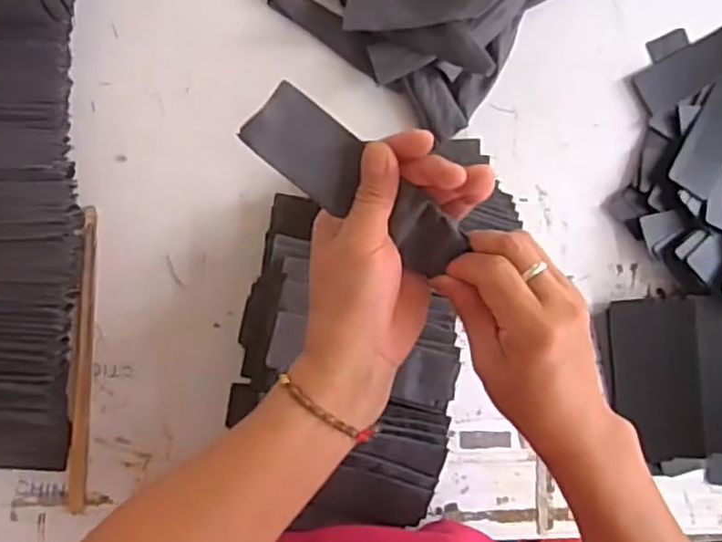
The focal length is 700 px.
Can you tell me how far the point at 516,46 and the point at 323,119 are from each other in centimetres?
37.6

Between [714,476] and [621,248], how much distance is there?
0.790ft

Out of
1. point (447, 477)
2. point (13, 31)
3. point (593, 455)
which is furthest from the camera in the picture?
point (447, 477)

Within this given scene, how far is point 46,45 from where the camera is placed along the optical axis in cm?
59.0

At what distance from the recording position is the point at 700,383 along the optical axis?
666 millimetres

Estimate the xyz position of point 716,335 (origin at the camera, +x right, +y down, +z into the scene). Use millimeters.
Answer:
(341, 62, 672)

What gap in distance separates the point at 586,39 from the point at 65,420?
622 mm

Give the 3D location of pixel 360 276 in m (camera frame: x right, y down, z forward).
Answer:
(0.000, 0.003, 0.374)

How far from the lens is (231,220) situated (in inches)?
25.74

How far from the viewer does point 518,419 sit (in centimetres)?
38.9

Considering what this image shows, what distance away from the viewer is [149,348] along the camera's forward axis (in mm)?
638

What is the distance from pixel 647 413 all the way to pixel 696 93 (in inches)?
12.86

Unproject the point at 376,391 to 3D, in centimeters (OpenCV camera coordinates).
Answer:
(0.9, 6.8, 39.3)

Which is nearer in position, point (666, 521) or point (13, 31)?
point (666, 521)

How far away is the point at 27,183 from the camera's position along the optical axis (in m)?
0.591

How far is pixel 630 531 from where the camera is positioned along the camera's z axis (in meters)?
0.374

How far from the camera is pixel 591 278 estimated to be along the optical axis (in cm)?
69.0

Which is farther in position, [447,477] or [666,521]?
[447,477]

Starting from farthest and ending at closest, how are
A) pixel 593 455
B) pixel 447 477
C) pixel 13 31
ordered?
pixel 447 477, pixel 13 31, pixel 593 455

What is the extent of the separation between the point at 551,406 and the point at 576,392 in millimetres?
16

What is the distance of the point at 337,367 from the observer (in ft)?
1.238

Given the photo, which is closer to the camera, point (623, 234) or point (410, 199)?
point (410, 199)

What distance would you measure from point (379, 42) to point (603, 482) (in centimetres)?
43.8
